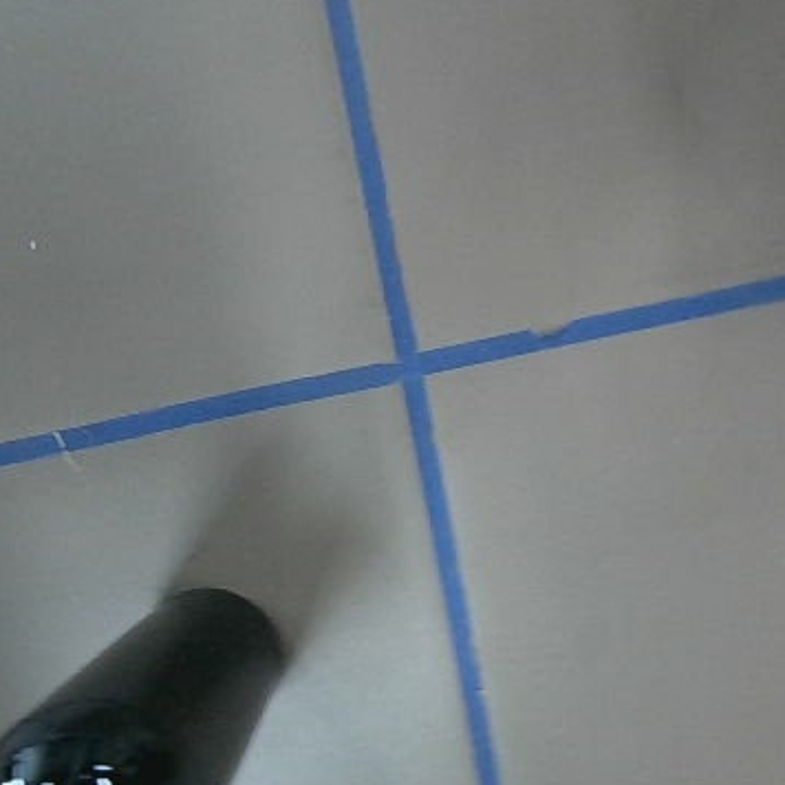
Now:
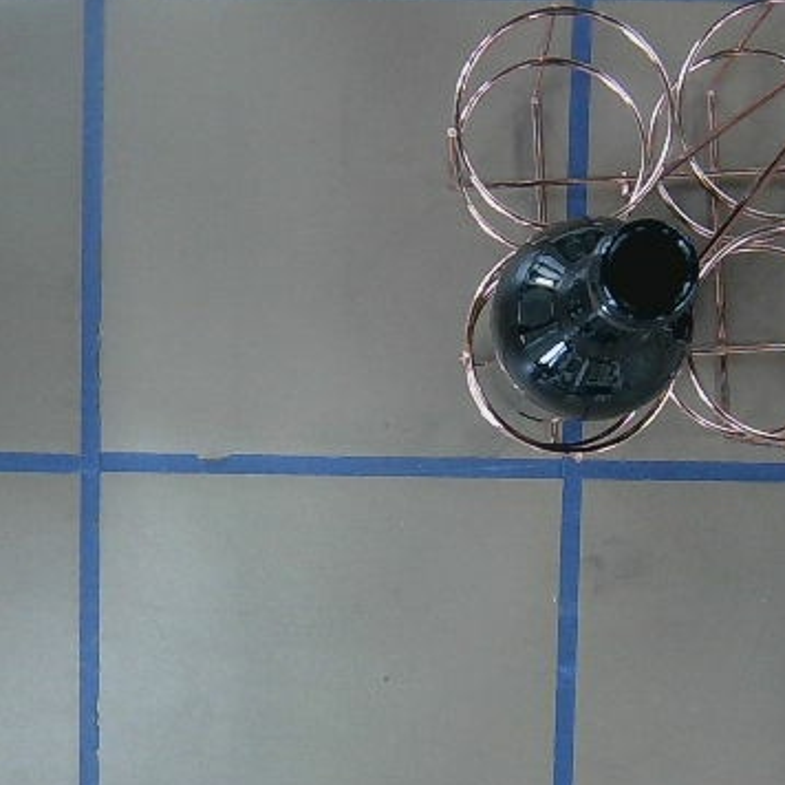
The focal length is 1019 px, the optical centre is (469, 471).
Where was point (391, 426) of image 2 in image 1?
[754, 245]
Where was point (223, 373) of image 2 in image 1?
[544, 226]
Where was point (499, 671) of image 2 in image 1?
out of view
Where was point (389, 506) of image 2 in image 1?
[768, 341]
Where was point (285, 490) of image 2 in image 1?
[642, 349]
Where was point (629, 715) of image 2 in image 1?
out of view
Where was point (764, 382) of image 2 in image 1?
out of view
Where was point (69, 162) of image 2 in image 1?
[308, 7]
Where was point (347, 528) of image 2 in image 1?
[723, 377]
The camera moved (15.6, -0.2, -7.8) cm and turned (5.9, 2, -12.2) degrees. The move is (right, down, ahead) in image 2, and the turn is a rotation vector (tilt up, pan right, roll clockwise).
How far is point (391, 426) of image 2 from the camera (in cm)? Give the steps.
Match in image 1: (754, 245)
Lens distortion: small
With the camera's turn undone = (754, 245) rotated by (-5.9, -2, 12.2) degrees = (742, 413)
Disparity in x = 742 - 391 = 351 px
Pixels from centre = 742 - 469 = 273 px
Depth = (focal length * move right - pixels from centre * move ahead) / disparity = (1019 * 15.6 - 273 * (-7.8)) / 351 = (15896.4 - (-2129.4)) / 351 = 18025.8 / 351 = 51.4 cm
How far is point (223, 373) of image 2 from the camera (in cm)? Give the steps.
Match in image 1: (544, 226)
Lens distortion: small
With the camera's turn undone = (544, 226) rotated by (-5.9, -2, 12.2) degrees = (546, 351)
Disparity in x = 546 - 223 = 323 px
Pixels from centre = 546 - 469 = 77 px
Depth = (focal length * move right - pixels from centre * move ahead) / disparity = (1019 * 15.6 - 77 * (-7.8)) / 323 = (15896.4 - (-600.6)) / 323 = 16497 / 323 = 51.1 cm
